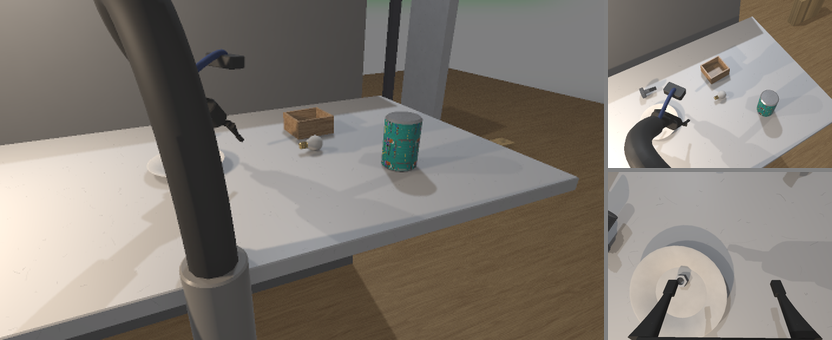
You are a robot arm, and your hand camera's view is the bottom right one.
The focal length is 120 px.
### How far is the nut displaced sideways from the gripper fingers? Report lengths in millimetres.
62 millimeters to the left

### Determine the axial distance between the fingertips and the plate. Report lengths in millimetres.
29 millimeters

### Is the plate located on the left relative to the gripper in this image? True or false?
true

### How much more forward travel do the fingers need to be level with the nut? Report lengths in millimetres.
47 millimeters

